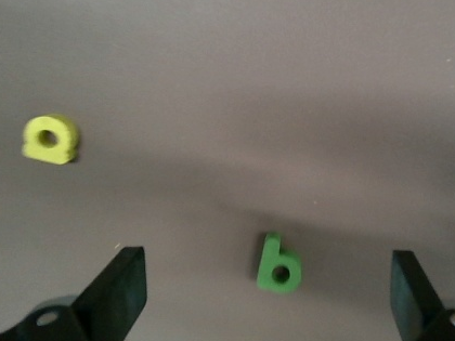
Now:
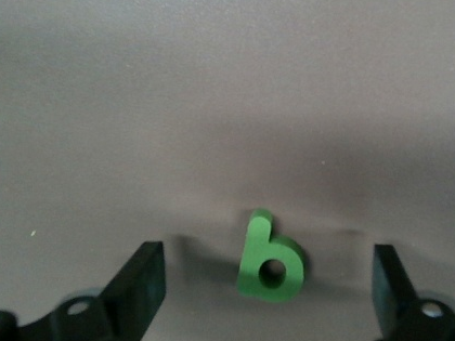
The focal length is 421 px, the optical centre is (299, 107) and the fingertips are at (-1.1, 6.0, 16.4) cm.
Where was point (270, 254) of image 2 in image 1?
[279, 263]
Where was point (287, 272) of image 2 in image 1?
[291, 275]
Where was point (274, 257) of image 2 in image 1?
[282, 264]
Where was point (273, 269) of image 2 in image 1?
[280, 270]
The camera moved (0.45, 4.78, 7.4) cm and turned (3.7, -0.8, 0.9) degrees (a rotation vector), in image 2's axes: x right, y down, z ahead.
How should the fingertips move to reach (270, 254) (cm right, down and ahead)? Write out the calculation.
Same point in image 1: (279, 263)
Lens distortion: small
Without the rotation = (279, 263) rotated by (-3.7, 0.8, -0.9) degrees = (287, 295)
Parallax in y = 295 - 254 = 41 px
Pixels from centre = 295 - 107 = 188 px
Depth = (focal length * move down - pixels from centre * move ahead) / parallax = (421 * 4.78 - 188 * 7.4) / 41 = (2012.38 - 1391.2) / 41 = 621.18 / 41 = 15.2 cm
Right of the camera = (x - centre x) * depth / focal length = (270 - 299) * 15.2 / 421 = -1.0 cm
Down from the camera = (y - centre y) * depth / focal length = (254 - 107) * 15.2 / 421 = 5.3 cm
Offset = (right, down, depth) - fingertips = (-1.0, 5.3, 15.2) - (-1.1, 6.0, 16.4) = (0.1, -0.7, -1.2) cm
Between the fingers? yes
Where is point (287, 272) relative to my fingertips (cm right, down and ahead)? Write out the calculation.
Same point in image 1: (291, 275)
Lens distortion: small
Without the rotation = (291, 275) rotated by (-3.7, 0.8, -0.9) degrees = (300, 307)
Parallax in y = 307 - 272 = 35 px
Pixels from centre = 307 - 107 = 200 px
Depth = (focal length * move down - pixels from centre * move ahead) / parallax = (421 * 4.78 - 200 * 7.4) / 35 = (2012.38 - 1480) / 35 = 532.38 / 35 = 15.2 cm
Right of the camera = (x - centre x) * depth / focal length = (287 - 299) * 15.2 / 421 = -0.4 cm
Down from the camera = (y - centre y) * depth / focal length = (272 - 107) * 15.2 / 421 = 6.0 cm
Offset = (right, down, depth) - fingertips = (-0.4, 6.0, 15.2) - (-1.1, 6.0, 16.4) = (0.7, 0.0, -1.2) cm
Between the fingers? yes
